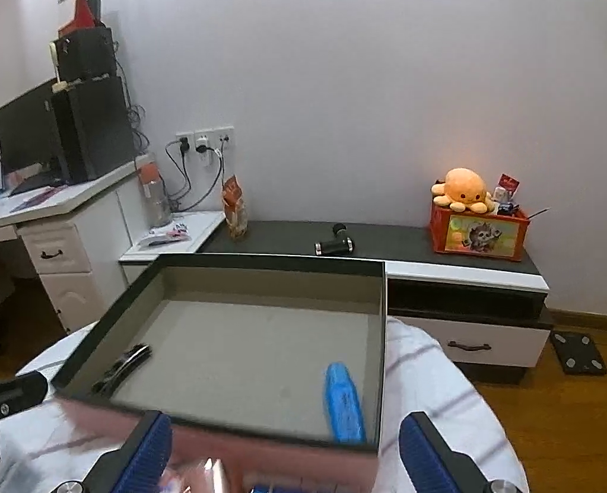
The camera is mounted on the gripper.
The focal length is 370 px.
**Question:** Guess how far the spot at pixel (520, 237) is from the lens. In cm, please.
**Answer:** 108.5 cm

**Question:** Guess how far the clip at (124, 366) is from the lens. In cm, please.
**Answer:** 32.3 cm

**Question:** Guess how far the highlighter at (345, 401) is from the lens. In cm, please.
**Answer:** 27.2 cm

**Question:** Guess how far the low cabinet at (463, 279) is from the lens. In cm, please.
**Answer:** 102.8 cm

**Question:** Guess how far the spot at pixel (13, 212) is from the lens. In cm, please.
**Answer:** 101.3 cm

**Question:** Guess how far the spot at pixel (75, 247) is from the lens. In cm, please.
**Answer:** 102.2 cm

